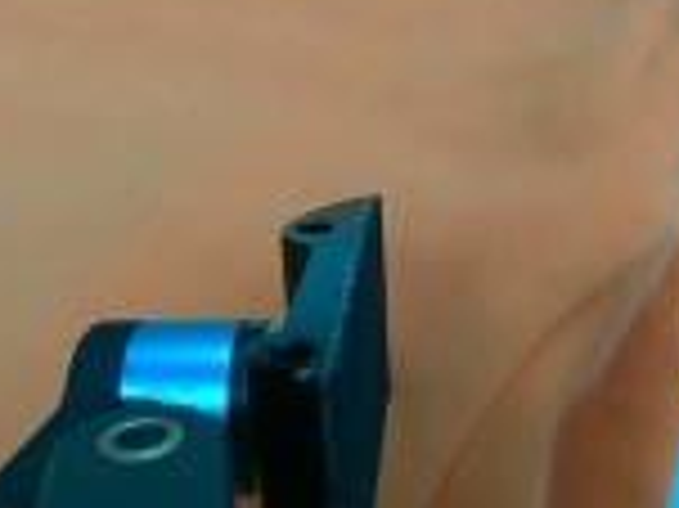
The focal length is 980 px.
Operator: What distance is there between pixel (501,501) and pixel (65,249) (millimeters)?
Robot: 82 millimeters
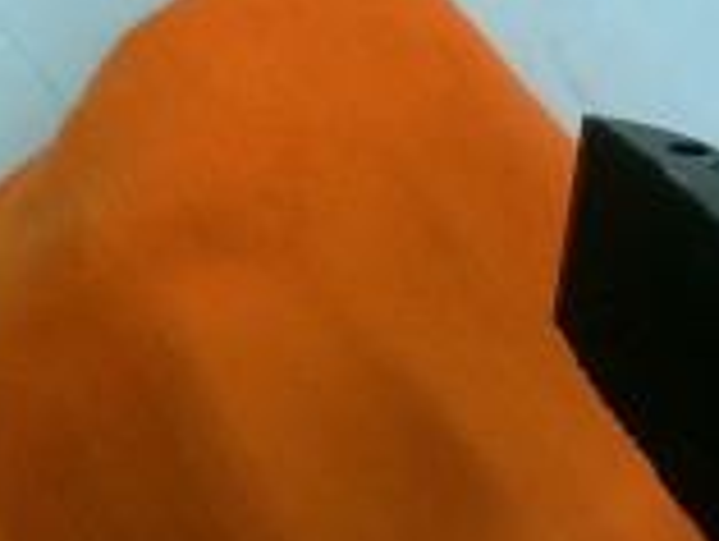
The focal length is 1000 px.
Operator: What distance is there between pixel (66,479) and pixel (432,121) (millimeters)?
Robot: 71 millimeters
